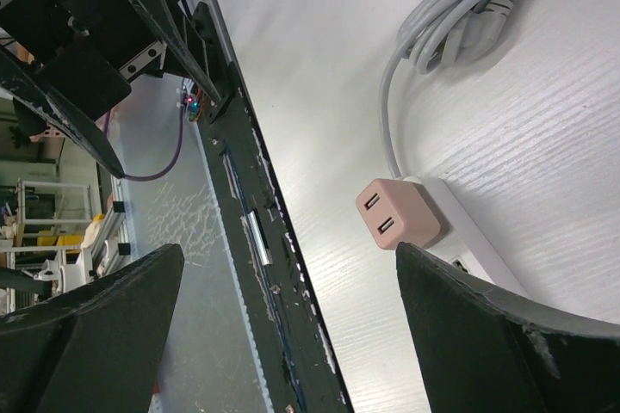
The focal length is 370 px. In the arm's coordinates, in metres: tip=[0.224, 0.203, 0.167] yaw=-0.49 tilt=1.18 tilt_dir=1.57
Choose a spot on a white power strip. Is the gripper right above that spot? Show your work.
White power strip: pixel (463, 249)
Where the gripper would land: (443, 243)
Error right in the image ≈ 0.013 m
Error up in the image ≈ -0.003 m
Image right, in the arm's axes = (cos(yaw), sin(yaw)) = (cos(-0.49), sin(-0.49)) = (0.882, -0.471)
Image up, in the arm's axes = (-sin(yaw), cos(yaw)) = (0.471, 0.882)
Move = error right · image right + error up · image up = 0.013 · (0.882, -0.471) + (-0.003) · (0.471, 0.882) = (0.010, -0.009) m
New position = tip + move = (0.224, 0.203) + (0.010, -0.009) = (0.234, 0.194) m
Length of the move = √(0.010² + (-0.009)²) = 0.013 m
Lined up (within 0.02 m)? 0.013 < 0.02, so yes
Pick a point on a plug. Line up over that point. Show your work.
Plug: pixel (395, 206)
Where the gripper would land: (443, 243)
Error right in the image ≈ -0.006 m
Error up in the image ≈ 0.022 m
Image right, in the arm's axes = (cos(yaw), sin(yaw)) = (cos(-0.49), sin(-0.49)) = (0.882, -0.471)
Image up, in the arm's axes = (-sin(yaw), cos(yaw)) = (0.471, 0.882)
Move = error right · image right + error up · image up = -0.006 · (0.882, -0.471) + 0.022 · (0.471, 0.882) = (0.005, 0.022) m
New position = tip + move = (0.224, 0.203) + (0.005, 0.022) = (0.229, 0.225) m
Length of the move = √(0.005² + 0.022²) = 0.023 m
Lined up already (within 0.02 m)? 0.023 ≥ 0.02, so no
